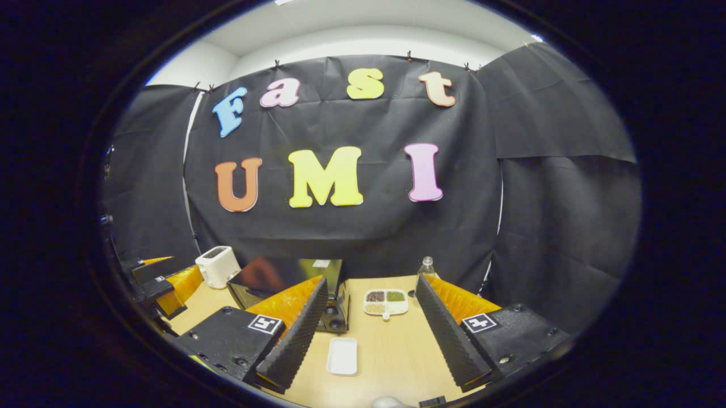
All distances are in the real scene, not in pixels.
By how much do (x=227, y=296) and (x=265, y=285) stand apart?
40.8 cm

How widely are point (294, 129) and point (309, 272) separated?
2.406 ft

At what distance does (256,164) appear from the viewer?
758mm

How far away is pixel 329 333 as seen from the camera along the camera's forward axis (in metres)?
0.418

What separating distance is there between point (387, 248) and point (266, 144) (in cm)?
81.9

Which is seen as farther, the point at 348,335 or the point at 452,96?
the point at 452,96

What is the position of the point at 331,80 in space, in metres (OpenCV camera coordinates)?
(-0.188, -0.778, 0.732)

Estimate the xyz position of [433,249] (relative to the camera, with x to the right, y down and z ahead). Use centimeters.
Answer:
(31.0, 21.6, 79.6)

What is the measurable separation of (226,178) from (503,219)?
1.393 meters

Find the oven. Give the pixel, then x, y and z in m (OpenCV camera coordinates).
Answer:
(266, 277), at (-0.291, 0.231, 0.439)

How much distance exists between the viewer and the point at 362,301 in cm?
59.0

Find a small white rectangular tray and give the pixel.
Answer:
[342, 357]

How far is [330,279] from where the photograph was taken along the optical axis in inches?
17.65

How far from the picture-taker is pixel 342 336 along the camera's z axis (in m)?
0.409

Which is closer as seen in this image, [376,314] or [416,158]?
[376,314]

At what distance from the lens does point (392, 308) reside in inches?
20.60

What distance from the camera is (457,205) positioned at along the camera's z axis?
77.0 cm

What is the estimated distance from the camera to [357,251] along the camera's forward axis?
81.5 centimetres
